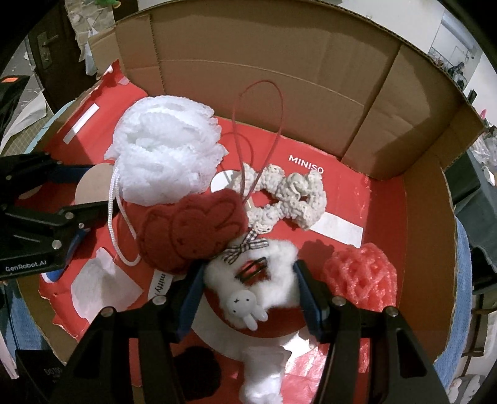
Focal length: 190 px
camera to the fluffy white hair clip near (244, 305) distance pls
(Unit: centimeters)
Roughly 9.1 centimeters
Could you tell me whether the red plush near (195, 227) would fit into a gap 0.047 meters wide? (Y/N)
Y
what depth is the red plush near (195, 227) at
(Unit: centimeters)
Roughly 10.3 centimeters
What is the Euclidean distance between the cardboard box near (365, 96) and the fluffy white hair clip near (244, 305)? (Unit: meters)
Roughly 0.166 meters
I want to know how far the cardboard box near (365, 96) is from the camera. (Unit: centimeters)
Roughly 10.5 centimeters
